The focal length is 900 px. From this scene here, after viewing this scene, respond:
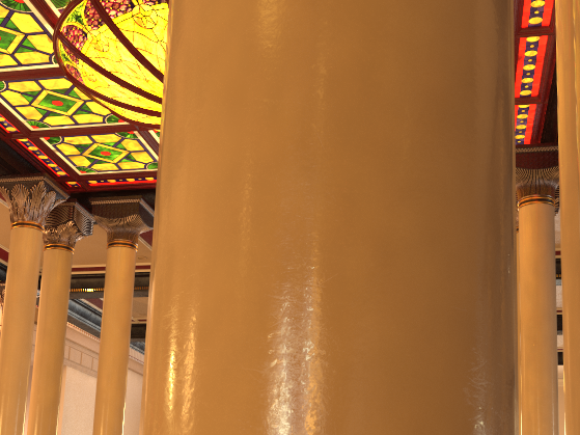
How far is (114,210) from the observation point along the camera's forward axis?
10840 millimetres

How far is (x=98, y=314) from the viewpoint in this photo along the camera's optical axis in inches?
704

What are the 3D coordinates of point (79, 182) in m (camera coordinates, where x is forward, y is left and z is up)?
(11.10, 2.56, 0.41)

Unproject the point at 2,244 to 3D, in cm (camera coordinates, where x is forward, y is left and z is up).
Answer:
(1380, 438, -42)

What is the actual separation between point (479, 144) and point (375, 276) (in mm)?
165

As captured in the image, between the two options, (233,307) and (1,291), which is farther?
(1,291)

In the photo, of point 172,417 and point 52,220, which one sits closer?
point 172,417

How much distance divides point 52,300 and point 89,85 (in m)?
3.44

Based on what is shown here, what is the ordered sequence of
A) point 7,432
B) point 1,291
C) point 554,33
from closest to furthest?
point 554,33 → point 7,432 → point 1,291

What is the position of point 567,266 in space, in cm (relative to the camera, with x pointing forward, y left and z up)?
(501, -153, -27)

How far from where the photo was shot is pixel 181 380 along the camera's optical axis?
2.40 feet

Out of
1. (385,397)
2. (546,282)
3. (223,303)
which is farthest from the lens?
(546,282)

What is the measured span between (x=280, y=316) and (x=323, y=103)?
18cm

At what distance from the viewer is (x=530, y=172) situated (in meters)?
9.18

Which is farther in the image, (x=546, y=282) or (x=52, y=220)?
(x=52, y=220)

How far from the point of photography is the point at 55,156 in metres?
10.4

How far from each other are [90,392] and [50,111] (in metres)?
14.4

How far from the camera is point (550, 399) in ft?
27.9

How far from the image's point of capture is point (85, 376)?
2220cm

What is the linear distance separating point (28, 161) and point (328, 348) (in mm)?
10309

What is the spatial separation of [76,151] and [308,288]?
32.7 ft

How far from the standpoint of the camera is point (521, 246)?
359 inches

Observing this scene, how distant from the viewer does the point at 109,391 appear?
1023 centimetres
